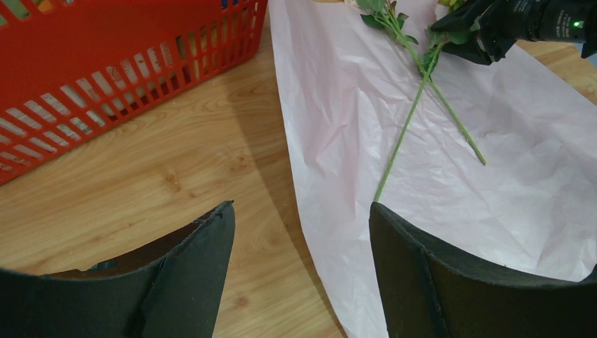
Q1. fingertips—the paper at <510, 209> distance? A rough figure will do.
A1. 40 cm

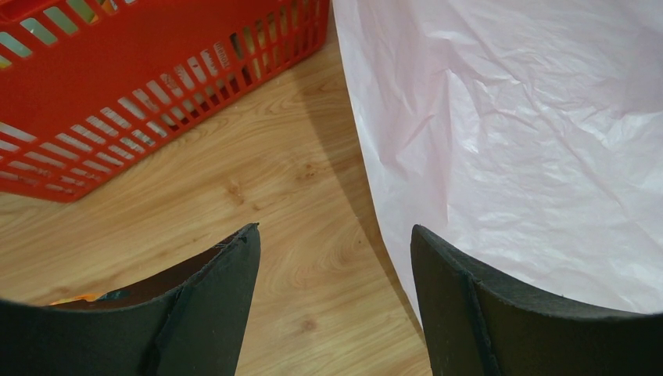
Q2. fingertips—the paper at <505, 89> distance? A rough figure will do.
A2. 38 cm

